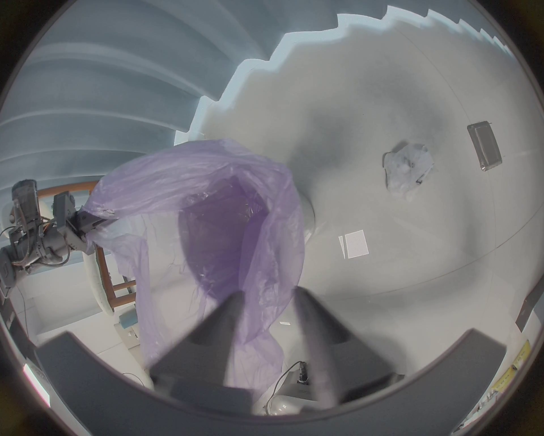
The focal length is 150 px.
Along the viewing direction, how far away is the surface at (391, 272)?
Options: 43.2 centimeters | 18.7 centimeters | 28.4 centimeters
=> 28.4 centimeters
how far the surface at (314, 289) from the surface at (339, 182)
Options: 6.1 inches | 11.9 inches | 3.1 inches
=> 11.9 inches
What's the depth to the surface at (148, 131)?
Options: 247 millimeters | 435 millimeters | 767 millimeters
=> 435 millimeters
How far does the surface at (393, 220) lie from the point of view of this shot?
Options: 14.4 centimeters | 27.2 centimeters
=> 27.2 centimeters
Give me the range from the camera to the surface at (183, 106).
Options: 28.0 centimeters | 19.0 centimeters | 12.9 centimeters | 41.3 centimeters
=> 41.3 centimeters
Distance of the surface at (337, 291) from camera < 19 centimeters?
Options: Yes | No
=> No
